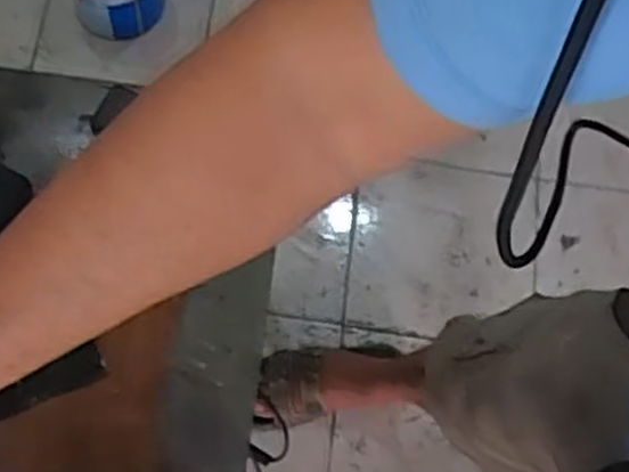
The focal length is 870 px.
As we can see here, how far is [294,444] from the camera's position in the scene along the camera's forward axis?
4.395 ft

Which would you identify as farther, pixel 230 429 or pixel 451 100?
pixel 230 429

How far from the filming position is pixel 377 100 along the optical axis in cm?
32.3

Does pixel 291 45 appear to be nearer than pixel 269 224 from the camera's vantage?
Yes

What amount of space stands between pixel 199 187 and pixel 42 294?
0.08 meters

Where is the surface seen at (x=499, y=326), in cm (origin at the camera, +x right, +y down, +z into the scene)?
(16.3, 8.0, 80.8)

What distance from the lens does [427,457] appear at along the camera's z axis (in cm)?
135.4

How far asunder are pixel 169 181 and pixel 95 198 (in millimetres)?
34

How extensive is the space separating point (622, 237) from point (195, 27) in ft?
2.60

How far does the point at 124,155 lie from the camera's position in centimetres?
32.7

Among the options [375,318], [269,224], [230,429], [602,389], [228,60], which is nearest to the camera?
[228,60]

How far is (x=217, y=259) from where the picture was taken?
348mm

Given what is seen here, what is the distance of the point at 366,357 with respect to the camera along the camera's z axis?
133.9 cm

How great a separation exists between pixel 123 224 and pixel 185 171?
3.3cm

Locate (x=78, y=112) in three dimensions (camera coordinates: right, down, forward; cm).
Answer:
(-22.9, -12.0, 82.6)

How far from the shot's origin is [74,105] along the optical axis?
0.83m

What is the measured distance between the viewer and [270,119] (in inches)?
12.39

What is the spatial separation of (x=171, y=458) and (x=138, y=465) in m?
0.03

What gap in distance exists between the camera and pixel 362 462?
1.35 metres

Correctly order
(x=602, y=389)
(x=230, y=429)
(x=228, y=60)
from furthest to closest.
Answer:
(x=230, y=429)
(x=602, y=389)
(x=228, y=60)

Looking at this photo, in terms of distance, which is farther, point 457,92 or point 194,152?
point 194,152

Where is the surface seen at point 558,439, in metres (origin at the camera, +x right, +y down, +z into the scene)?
(0.174, 0.146, 0.660)

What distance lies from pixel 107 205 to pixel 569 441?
1.447 feet
